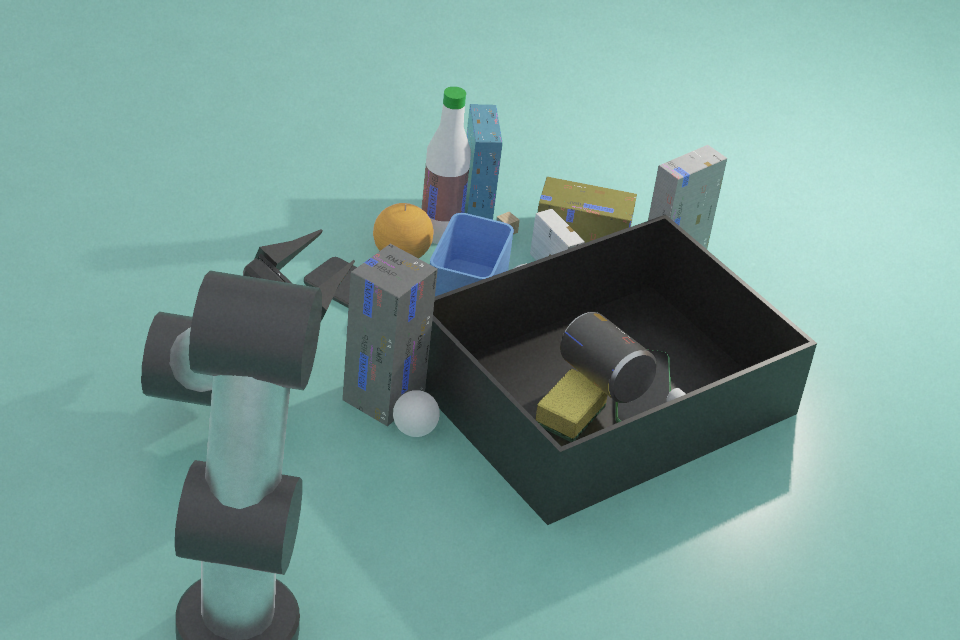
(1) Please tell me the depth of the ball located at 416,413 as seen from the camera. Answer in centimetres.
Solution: 220cm.
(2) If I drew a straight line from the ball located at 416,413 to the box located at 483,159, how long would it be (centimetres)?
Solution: 44cm.
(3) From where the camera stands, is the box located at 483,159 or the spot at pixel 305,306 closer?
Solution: The spot at pixel 305,306.
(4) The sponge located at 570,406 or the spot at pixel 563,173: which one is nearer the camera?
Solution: The sponge located at 570,406.
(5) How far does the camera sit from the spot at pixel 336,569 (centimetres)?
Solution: 206cm.
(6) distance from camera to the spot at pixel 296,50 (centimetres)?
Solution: 289cm.
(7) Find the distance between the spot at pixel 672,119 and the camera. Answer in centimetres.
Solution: 284cm.
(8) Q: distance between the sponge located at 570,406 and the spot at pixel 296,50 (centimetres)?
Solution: 93cm.
